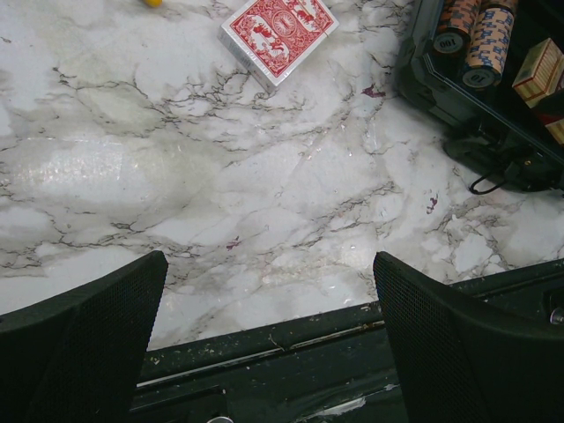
Q: Does the loose card deck located at <279, 34> lie closer than 38 cm to the tips of the claw? Answer yes or no.
A: Yes
